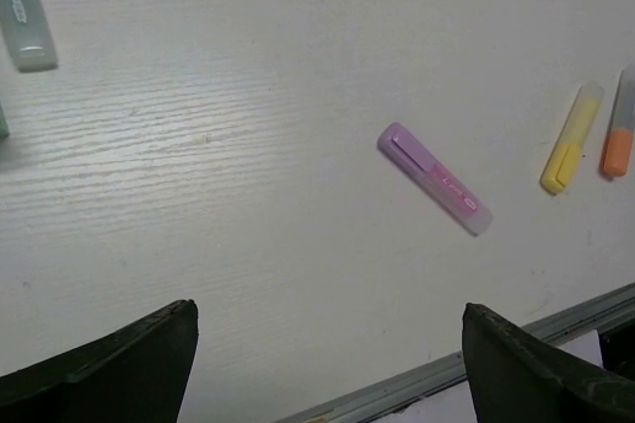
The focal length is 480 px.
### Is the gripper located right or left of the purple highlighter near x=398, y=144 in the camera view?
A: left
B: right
A

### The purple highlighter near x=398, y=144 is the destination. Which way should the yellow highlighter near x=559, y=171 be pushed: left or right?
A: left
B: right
A

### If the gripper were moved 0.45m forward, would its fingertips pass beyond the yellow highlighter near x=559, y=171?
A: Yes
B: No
A

